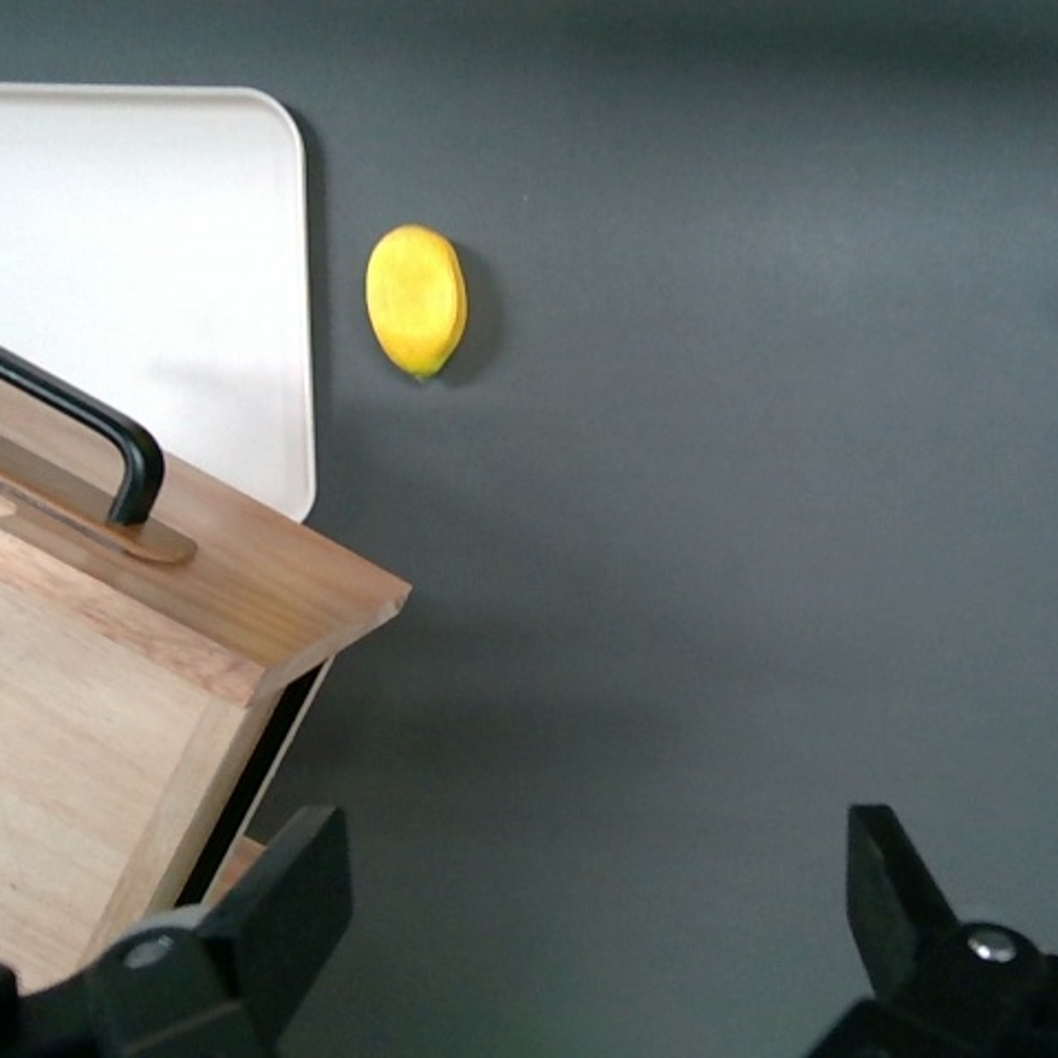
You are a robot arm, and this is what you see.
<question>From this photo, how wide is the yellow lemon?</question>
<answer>2.2 inches</answer>
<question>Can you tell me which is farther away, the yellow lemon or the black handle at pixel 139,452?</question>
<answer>The yellow lemon</answer>
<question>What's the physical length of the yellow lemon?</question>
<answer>3.4 inches</answer>
